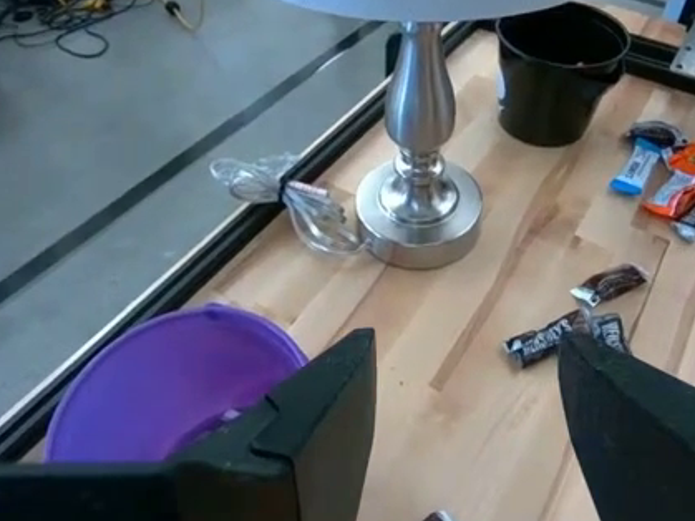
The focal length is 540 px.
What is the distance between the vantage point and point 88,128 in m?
2.166

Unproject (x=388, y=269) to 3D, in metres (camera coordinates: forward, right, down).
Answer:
(0.514, 0.041, 0.009)

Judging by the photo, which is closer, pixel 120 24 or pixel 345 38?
pixel 345 38

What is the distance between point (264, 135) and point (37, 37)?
132.6 cm

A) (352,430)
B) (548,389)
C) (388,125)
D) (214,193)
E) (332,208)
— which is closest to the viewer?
(352,430)

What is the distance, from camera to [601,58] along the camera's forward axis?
599 mm

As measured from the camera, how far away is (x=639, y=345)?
17.13 inches

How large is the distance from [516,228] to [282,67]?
2.041 meters

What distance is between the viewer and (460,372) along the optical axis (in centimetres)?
43.9

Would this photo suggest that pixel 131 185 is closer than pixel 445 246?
No

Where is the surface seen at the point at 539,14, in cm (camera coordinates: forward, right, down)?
(60.4, 22.6, -29.1)

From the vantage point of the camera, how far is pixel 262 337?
36.1cm

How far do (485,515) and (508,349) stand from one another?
13.2 centimetres

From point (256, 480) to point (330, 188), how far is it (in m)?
0.549

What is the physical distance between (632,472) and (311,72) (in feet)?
7.916

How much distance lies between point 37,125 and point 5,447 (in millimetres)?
2100

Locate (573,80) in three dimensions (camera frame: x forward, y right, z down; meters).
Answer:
(0.525, 0.232, -0.186)

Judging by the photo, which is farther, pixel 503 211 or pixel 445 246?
pixel 503 211

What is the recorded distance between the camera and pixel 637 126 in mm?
584

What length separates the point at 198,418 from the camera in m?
0.425

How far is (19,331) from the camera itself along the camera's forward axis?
62.37 inches

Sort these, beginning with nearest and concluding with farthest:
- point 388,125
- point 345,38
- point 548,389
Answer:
point 548,389 → point 388,125 → point 345,38

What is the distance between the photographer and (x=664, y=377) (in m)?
0.077
